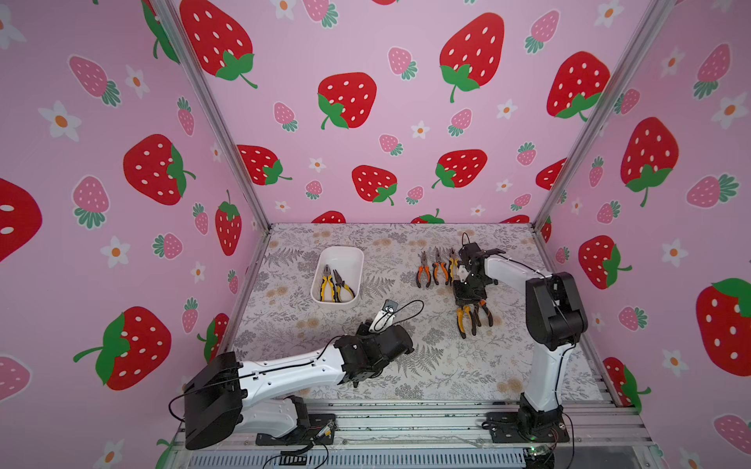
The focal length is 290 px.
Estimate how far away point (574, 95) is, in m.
0.87
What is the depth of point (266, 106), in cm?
88.5
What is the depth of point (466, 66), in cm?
81.6
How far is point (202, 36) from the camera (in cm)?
74.9
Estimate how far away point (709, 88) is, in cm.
59.6
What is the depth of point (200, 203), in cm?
84.0
